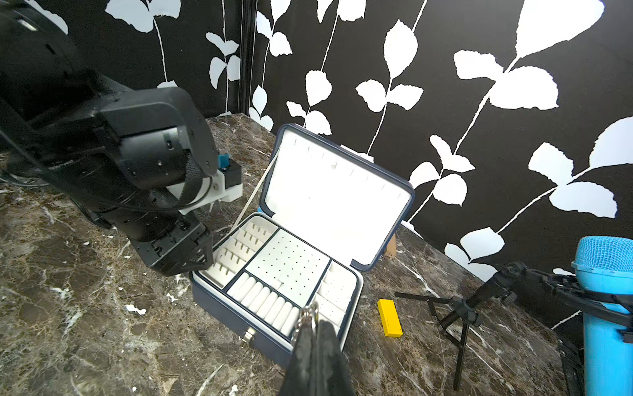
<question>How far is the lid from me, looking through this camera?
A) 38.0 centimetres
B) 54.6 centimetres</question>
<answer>A</answer>
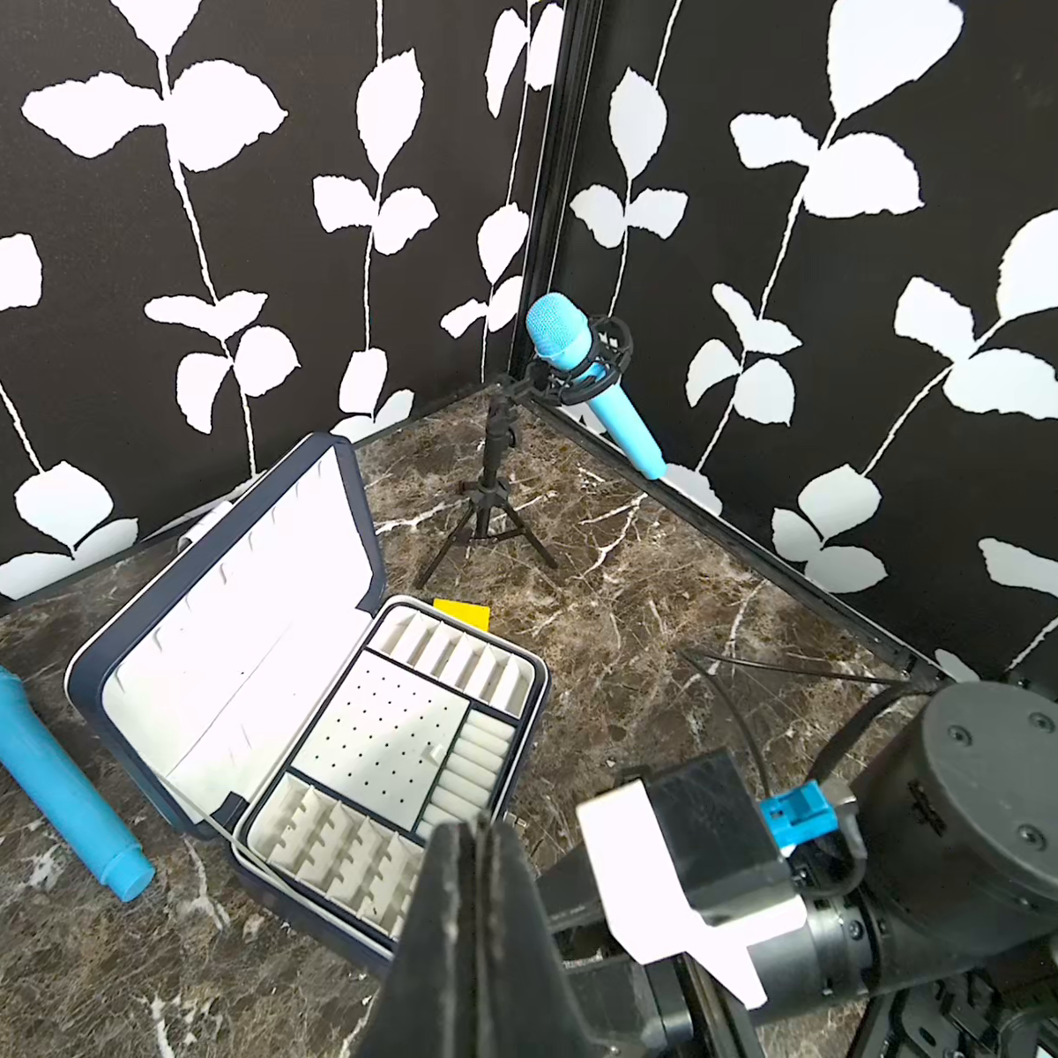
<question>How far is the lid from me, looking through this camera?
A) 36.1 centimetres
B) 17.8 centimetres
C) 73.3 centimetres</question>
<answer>A</answer>
